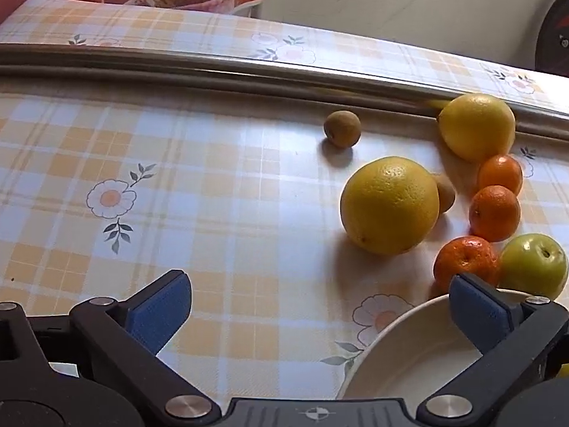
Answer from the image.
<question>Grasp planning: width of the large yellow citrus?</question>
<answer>54 millimetres</answer>
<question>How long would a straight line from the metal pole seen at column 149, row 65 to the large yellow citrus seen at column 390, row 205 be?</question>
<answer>216 millimetres</answer>
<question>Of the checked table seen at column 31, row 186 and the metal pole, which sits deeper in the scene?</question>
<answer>the metal pole</answer>
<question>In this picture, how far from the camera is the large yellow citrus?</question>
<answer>232 millimetres</answer>
